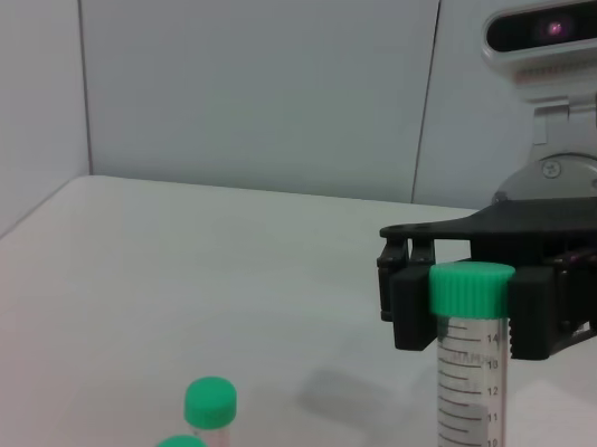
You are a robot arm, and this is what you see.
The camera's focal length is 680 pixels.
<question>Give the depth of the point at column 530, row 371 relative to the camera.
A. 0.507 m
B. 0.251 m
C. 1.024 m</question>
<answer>A</answer>
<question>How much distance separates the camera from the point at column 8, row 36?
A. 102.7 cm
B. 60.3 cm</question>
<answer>B</answer>
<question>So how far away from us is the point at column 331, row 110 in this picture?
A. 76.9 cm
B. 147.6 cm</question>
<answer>A</answer>
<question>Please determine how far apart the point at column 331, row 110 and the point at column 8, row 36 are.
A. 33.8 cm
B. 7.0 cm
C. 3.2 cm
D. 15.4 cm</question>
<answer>A</answer>
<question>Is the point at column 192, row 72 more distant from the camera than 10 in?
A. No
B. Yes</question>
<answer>B</answer>
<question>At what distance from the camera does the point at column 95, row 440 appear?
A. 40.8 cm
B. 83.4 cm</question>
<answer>A</answer>
